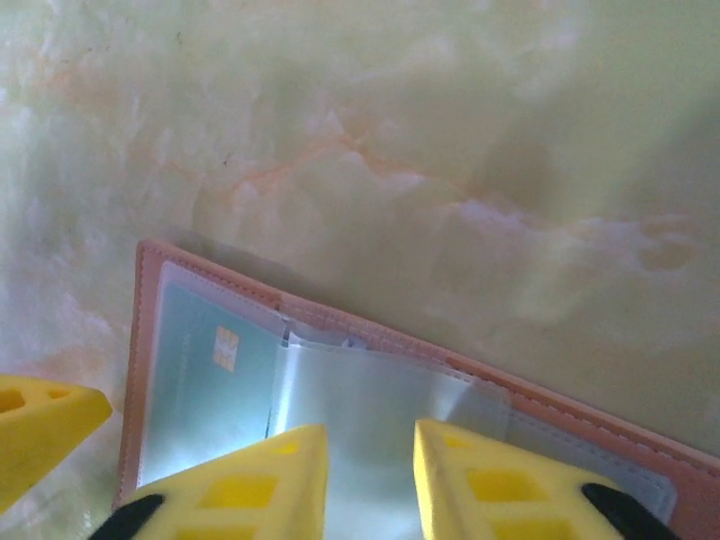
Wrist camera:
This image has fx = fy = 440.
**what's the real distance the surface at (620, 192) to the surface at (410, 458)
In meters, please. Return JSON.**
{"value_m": 0.068}

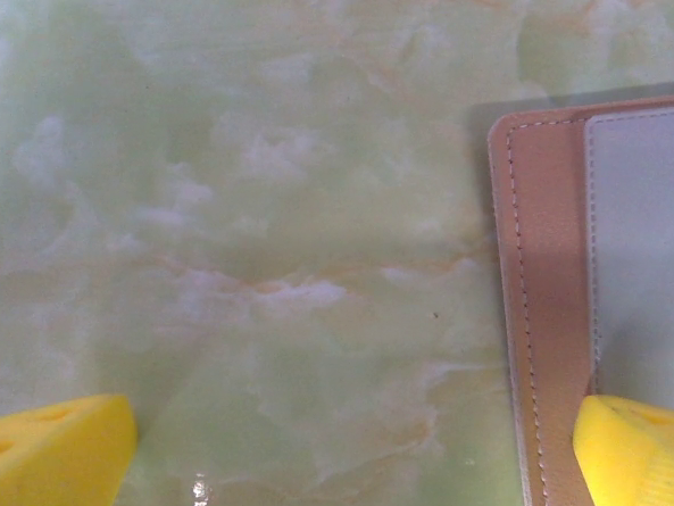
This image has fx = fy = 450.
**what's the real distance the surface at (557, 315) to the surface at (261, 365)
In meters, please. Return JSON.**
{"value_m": 0.064}

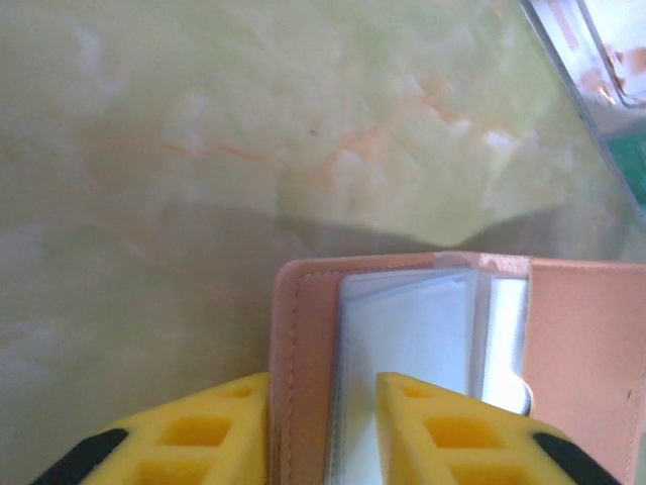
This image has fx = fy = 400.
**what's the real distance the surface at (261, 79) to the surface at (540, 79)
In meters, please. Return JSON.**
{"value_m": 0.119}

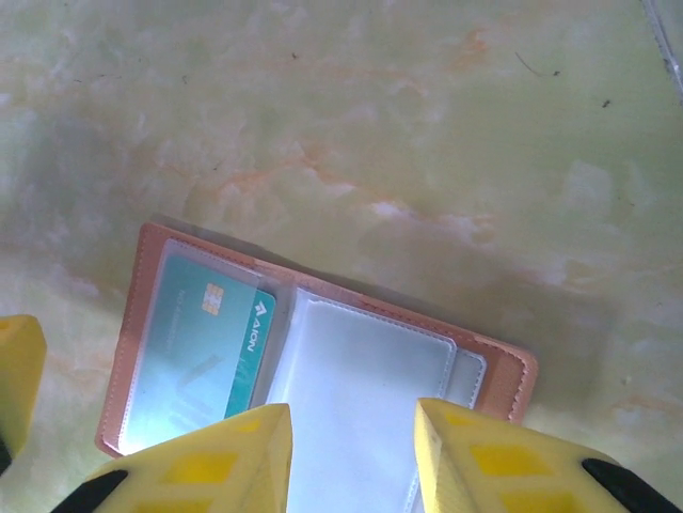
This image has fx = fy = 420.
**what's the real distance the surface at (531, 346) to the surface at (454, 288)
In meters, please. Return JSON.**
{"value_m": 0.029}

